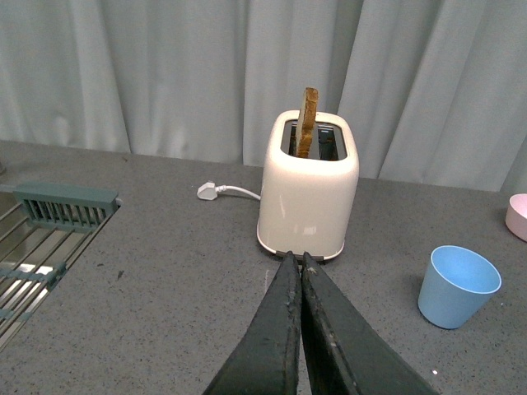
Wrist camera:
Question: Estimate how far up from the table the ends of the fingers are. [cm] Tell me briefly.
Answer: The tool tip's height over the table is 27.7 centimetres.

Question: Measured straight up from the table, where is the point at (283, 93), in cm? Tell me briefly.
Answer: The point at (283, 93) is 17.1 centimetres above the table.

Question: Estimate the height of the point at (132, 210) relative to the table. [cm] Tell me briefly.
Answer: Measured up from the table, the point at (132, 210) is at 0.0 centimetres.

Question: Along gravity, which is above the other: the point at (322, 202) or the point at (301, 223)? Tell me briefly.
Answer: The one that's higher is the point at (322, 202).

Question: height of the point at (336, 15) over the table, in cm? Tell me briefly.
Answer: Measured up from the table, the point at (336, 15) is at 31.5 centimetres.

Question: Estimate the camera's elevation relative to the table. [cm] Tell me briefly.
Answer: The camera is 34.8 centimetres above the table.

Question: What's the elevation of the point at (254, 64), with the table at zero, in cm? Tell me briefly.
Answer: Relative to the table, the height of the point at (254, 64) is 22.3 centimetres.

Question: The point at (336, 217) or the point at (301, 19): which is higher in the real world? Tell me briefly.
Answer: Of the point at (336, 217) and the point at (301, 19), the point at (301, 19) is higher.

